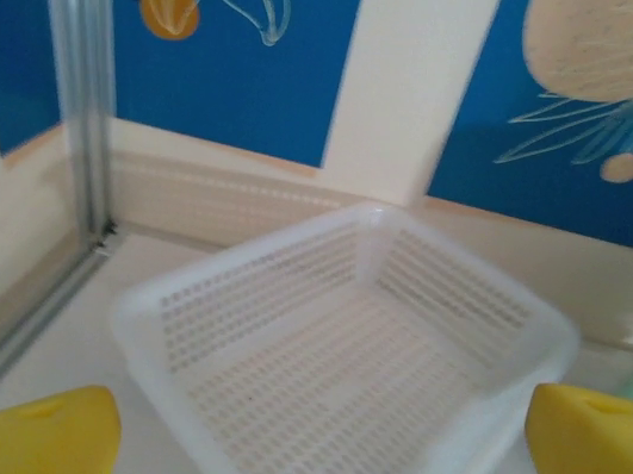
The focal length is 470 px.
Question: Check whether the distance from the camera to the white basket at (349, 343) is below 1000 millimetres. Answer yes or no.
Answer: yes

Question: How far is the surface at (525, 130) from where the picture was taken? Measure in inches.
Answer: 19.3 inches

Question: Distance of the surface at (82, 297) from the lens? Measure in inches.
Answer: 19.1 inches

